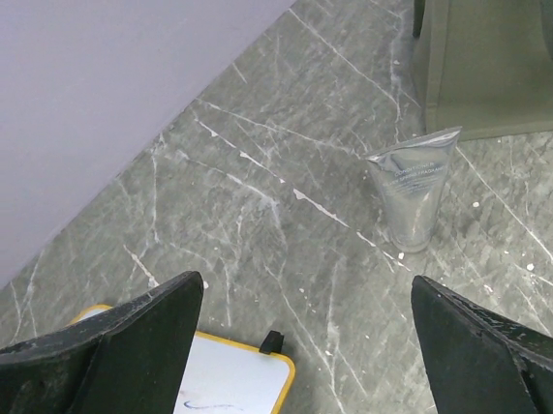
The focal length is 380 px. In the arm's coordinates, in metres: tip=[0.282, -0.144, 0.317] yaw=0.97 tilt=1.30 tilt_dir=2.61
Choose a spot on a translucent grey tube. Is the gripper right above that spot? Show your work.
Translucent grey tube: at (410, 171)
Where the gripper would land: (375, 362)
Gap right in the image: about 0.050 m
Gap up in the image: about 0.132 m
Image right, in the arm's axes = (cos(yaw), sin(yaw)) = (cos(0.97), sin(0.97)) = (0.565, 0.825)
Image up, in the arm's axes = (-sin(yaw), cos(yaw)) = (-0.825, 0.565)
Move = gap right * image right + gap up * image up = 0.050 * (0.565, 0.825) + 0.132 * (-0.825, 0.565) = (-0.081, 0.116) m
Target = tip + move = (0.282, -0.144) + (-0.081, 0.116) = (0.201, -0.028) m
Length of the move = sqrt((-0.081)^2 + 0.116^2) = 0.141 m
Lined up (within 0.02 m)? 0.141 >= 0.02, so no
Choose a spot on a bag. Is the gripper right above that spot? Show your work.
Bag: at (502, 67)
Where the gripper would land: (375, 362)
Gap right in the image: about 0.161 m
Gap up in the image: about 0.285 m
Image right, in the arm's axes = (cos(yaw), sin(yaw)) = (cos(0.97), sin(0.97)) = (0.565, 0.825)
Image up, in the arm's axes = (-sin(yaw), cos(yaw)) = (-0.825, 0.565)
Move = gap right * image right + gap up * image up = 0.161 * (0.565, 0.825) + 0.285 * (-0.825, 0.565) = (-0.144, 0.294) m
Target = tip + move = (0.282, -0.144) + (-0.144, 0.294) = (0.138, 0.150) m
Length of the move = sqrt((-0.144)^2 + 0.294^2) = 0.327 m
Lined up (within 0.02 m)? 0.327 >= 0.02, so no
